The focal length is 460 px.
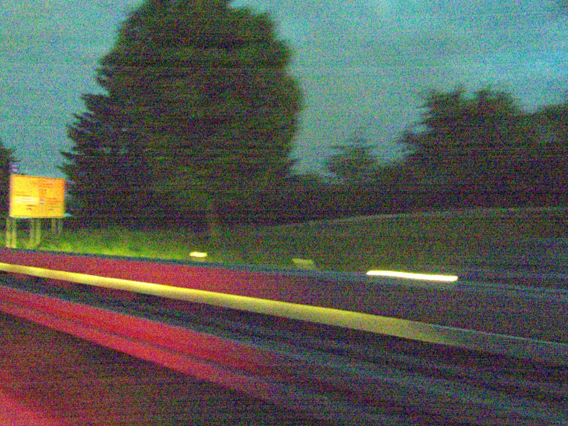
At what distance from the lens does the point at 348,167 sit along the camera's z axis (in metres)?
26.9

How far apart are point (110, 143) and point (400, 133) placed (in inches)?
1055

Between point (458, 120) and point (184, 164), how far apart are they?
94.2 feet

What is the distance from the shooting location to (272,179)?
23674mm

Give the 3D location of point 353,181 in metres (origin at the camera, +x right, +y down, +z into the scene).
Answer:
(3.98, -1.76, 26.41)

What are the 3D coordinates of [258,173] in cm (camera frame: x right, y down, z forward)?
(-121, -181, 2197)

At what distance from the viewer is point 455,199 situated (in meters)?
22.9

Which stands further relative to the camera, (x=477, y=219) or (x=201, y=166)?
(x=201, y=166)

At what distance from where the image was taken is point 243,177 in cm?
2264

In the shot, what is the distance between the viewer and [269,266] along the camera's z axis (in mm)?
20407

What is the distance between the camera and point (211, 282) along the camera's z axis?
48.1 ft

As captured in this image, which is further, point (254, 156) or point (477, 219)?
point (254, 156)

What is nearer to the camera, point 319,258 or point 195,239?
point 319,258

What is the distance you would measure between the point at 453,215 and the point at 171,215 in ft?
81.5

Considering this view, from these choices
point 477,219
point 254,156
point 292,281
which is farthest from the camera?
point 254,156

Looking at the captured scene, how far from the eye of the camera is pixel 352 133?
91.1ft

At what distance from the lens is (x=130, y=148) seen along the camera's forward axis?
128 ft

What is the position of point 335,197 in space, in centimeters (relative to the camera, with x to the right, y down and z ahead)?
(305, -90, 2729)

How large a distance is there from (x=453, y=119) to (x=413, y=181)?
16.8 m

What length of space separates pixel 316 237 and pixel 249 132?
20.1 feet

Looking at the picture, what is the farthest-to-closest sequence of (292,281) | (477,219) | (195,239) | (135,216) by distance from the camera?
(135,216)
(195,239)
(477,219)
(292,281)

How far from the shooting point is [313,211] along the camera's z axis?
92.2 feet

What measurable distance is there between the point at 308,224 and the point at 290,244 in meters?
7.01
